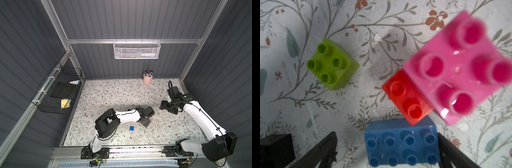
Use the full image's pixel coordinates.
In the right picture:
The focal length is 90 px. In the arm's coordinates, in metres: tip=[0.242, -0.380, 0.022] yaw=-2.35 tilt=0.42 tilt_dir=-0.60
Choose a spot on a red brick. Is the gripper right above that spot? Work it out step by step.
Red brick: at (404, 100)
Going straight down, the gripper lands at: (387, 137)
Offset right in the picture ≈ 0.014 m
Offset up in the picture ≈ 0.042 m
Picture right, in the arm's axes = (cos(yaw), sin(yaw)) = (cos(-2.35), sin(-2.35)) = (-0.703, -0.711)
Picture up, in the arm's axes = (-sin(yaw), cos(yaw)) = (0.711, -0.703)
Move = offset right · picture right + offset up · picture up = 0.014 · (-0.703, -0.711) + 0.042 · (0.711, -0.703) = (0.020, -0.039) m
Goal = tip + move = (0.242, -0.380) + (0.020, -0.039) = (0.262, -0.419) m
Distance to move = √(0.020² + (-0.039)²) = 0.044 m
Lined up (within 0.02 m)? 0.044 ≥ 0.02, so no
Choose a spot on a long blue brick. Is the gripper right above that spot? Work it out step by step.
Long blue brick: at (401, 144)
Going straight down, the gripper lands at: (387, 137)
Offset right in the picture ≈ 0.014 m
Offset up in the picture ≈ 0.003 m
Picture right, in the arm's axes = (cos(yaw), sin(yaw)) = (cos(-2.35), sin(-2.35)) = (-0.703, -0.711)
Picture up, in the arm's axes = (-sin(yaw), cos(yaw)) = (0.711, -0.703)
Move = offset right · picture right + offset up · picture up = 0.014 · (-0.703, -0.711) + 0.003 · (0.711, -0.703) = (-0.008, -0.012) m
Goal = tip + move = (0.242, -0.380) + (-0.008, -0.012) = (0.234, -0.392) m
Distance to move = √((-0.008)² + (-0.012)²) = 0.014 m
Lined up (within 0.02 m)? 0.014 < 0.02, so yes
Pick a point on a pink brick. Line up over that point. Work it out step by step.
Pink brick: at (460, 68)
Going straight down, the gripper lands at: (387, 137)
Offset right in the picture ≈ 0.033 m
Offset up in the picture ≈ 0.059 m
Picture right, in the arm's axes = (cos(yaw), sin(yaw)) = (cos(-2.35), sin(-2.35)) = (-0.703, -0.711)
Picture up, in the arm's axes = (-sin(yaw), cos(yaw)) = (0.711, -0.703)
Move = offset right · picture right + offset up · picture up = 0.033 · (-0.703, -0.711) + 0.059 · (0.711, -0.703) = (0.019, -0.065) m
Goal = tip + move = (0.242, -0.380) + (0.019, -0.065) = (0.261, -0.445) m
Distance to move = √(0.019² + (-0.065)²) = 0.068 m
Lined up before moving (within 0.02 m)? 0.068 ≥ 0.02, so no
